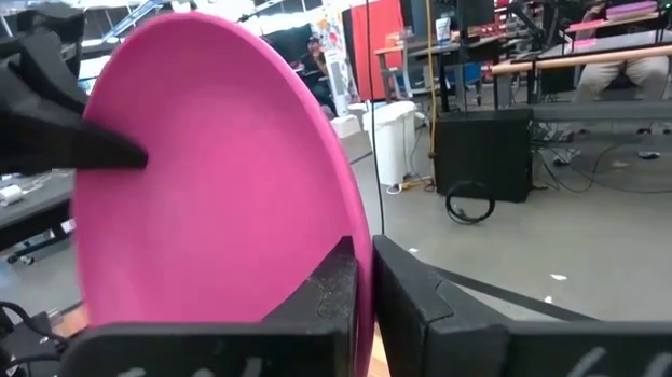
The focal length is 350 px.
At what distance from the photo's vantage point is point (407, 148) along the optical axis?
2932 mm

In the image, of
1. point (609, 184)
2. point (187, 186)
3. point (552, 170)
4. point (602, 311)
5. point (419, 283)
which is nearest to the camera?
point (419, 283)

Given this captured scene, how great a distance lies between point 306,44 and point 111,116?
5366 millimetres

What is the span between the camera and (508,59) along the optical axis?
8.100ft

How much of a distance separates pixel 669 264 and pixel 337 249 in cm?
213.9

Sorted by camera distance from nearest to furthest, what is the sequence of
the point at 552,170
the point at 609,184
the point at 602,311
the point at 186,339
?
the point at 186,339 < the point at 602,311 < the point at 609,184 < the point at 552,170

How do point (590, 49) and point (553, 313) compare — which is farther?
point (590, 49)

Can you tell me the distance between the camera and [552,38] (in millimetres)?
2512

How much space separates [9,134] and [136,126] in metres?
0.054

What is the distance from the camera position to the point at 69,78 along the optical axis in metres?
0.192

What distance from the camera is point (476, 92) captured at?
11.091 ft

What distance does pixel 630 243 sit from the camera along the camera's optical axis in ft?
5.719

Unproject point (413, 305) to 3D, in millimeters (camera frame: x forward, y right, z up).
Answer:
(68, 15, -23)

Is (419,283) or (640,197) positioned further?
(640,197)

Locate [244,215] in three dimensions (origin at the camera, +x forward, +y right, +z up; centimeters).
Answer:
(14.9, -3.9, -1.2)

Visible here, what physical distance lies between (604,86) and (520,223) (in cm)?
165.6

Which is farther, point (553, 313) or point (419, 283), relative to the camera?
point (553, 313)

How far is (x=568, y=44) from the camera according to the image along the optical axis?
7.737ft

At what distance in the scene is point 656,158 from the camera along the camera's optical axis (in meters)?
2.453

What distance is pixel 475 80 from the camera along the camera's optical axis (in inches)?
136.48

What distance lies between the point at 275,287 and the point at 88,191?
0.124m

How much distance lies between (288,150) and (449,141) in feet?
7.703

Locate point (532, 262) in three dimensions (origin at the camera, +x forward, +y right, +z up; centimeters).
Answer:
(176.3, 99.3, -37.4)
